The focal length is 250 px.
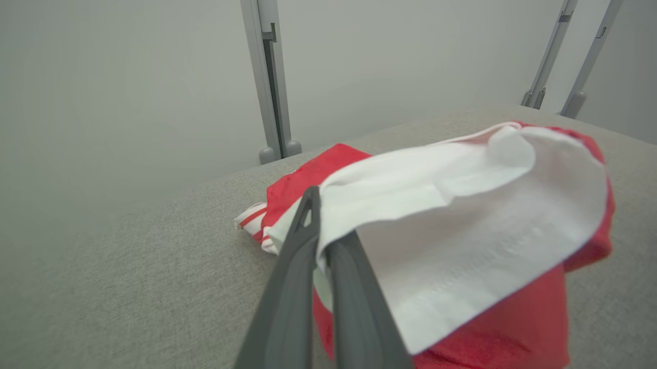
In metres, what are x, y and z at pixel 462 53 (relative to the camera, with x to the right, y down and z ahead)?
(0.387, -0.363, 0.714)

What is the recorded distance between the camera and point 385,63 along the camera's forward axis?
2.054 feet

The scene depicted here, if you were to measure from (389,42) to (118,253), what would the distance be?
0.645 meters

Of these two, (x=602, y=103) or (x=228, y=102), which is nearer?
(x=228, y=102)

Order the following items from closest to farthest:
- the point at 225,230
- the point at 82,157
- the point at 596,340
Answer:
the point at 596,340
the point at 225,230
the point at 82,157

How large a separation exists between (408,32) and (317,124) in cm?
31.7

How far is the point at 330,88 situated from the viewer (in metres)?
0.596

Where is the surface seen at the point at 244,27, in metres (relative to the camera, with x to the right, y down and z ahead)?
(-0.156, -0.280, 0.458)

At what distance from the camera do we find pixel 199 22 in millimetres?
421

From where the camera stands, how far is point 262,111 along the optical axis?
0.554 meters

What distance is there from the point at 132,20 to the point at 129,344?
0.464m

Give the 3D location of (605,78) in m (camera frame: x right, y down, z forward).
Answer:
(1.003, -0.366, 0.853)

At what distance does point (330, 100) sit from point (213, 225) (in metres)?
0.464

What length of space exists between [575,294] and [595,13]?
109.9 centimetres

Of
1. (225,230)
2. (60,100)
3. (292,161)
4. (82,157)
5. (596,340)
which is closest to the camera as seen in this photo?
(596,340)

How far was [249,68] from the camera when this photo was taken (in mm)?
497

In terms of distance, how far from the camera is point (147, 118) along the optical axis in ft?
1.496

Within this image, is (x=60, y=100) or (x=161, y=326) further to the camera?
(x=60, y=100)

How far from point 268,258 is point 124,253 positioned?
0.414 ft

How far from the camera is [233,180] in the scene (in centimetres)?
29.9

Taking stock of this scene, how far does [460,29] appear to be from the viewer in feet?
2.187

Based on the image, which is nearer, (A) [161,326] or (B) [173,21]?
(A) [161,326]

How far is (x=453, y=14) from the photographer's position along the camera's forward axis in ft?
2.084
